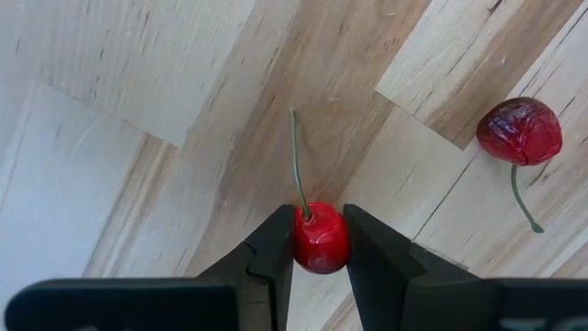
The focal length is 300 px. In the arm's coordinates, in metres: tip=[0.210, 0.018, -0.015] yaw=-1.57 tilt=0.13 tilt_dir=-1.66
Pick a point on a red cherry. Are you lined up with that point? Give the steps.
Red cherry: pixel (321, 241)
Going straight down, the gripper lands at: (323, 220)
Offset right in the picture ≈ -0.005 m
Offset up in the picture ≈ 0.004 m
Picture right, in the arm's axes = (cos(yaw), sin(yaw)) = (cos(-1.57), sin(-1.57)) = (0.001, -1.000)
Picture up, in the arm's axes = (-sin(yaw), cos(yaw)) = (1.000, 0.001)
Move = offset right · picture right + offset up · picture up = -0.005 · (0.001, -1.000) + 0.004 · (1.000, 0.001) = (0.004, 0.005) m
Goal = tip + move = (0.210, 0.018) + (0.004, 0.005) = (0.214, 0.023) m
Distance to move = √(0.004² + 0.005²) = 0.006 m
Lined up (within 0.02 m)? 0.006 < 0.02, so yes
